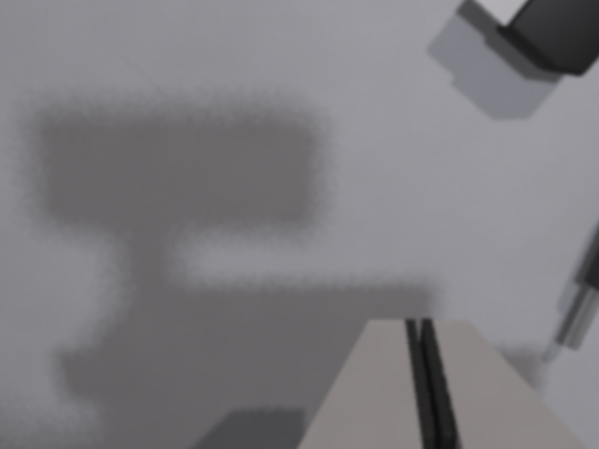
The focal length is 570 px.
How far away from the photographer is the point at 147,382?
158mm

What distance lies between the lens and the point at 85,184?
14.1cm

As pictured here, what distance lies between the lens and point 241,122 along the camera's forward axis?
132 mm

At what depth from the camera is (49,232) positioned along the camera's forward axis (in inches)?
5.75

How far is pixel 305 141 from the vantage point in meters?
0.13
